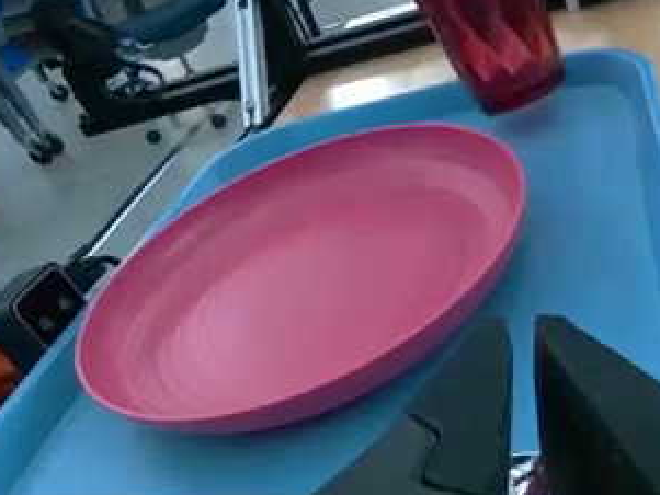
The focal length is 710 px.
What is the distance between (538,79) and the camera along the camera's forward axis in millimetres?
454

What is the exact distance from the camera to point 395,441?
0.221 feet

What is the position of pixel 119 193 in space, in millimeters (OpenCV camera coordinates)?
(-887, -235, 3293)

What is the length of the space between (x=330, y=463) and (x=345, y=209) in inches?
8.09

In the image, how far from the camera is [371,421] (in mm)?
311

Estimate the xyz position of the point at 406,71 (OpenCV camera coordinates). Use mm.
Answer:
(78, -175, 702)

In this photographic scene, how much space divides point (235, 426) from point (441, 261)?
0.137 m

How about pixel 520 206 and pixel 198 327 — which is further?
pixel 198 327

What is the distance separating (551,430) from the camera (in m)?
0.094

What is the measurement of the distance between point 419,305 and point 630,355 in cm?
10.8

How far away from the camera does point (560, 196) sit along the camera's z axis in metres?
0.400

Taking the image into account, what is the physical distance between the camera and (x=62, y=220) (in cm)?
326.9

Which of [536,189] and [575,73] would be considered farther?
[575,73]

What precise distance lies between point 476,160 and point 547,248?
0.256 ft

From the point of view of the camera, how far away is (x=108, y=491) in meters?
0.348

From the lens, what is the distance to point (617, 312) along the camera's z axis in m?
0.305

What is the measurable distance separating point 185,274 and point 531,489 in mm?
278

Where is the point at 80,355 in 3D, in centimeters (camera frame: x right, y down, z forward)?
(-12.2, 5.4, 38.4)

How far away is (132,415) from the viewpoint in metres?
0.328

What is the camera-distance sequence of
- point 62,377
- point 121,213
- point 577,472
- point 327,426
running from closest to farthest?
1. point 577,472
2. point 327,426
3. point 62,377
4. point 121,213

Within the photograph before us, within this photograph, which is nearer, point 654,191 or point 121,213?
point 654,191

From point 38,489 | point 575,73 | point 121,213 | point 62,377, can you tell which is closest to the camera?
point 38,489

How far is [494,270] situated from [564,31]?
16.02 inches
